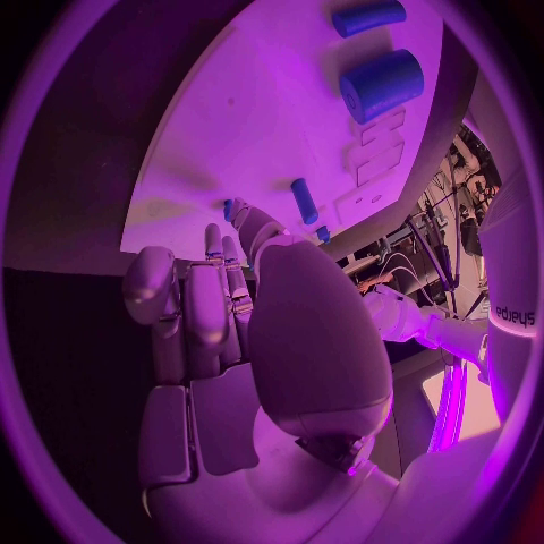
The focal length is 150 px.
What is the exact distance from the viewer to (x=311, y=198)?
139mm

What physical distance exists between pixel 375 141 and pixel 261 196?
136 millimetres

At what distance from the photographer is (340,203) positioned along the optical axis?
0.725 feet

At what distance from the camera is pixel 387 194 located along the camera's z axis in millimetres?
237

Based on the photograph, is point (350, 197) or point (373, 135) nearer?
point (373, 135)

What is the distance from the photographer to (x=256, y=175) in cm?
13.8

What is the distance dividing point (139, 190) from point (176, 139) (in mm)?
54

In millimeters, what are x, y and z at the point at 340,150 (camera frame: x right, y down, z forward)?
(78, -104, 132)

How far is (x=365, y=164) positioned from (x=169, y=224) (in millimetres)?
227

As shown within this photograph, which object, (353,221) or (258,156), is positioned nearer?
(258,156)

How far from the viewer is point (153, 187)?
104 mm

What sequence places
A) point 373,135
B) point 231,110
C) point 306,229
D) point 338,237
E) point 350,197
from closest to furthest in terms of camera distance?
1. point 231,110
2. point 373,135
3. point 350,197
4. point 306,229
5. point 338,237

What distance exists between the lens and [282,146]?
11.7 centimetres

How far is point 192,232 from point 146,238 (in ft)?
0.197

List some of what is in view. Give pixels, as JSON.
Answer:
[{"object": "small blue peg", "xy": [228, 207]}]

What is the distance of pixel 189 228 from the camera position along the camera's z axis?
0.172m

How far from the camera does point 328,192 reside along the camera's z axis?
0.634 ft

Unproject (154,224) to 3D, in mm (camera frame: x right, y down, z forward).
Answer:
(-128, -42, 141)
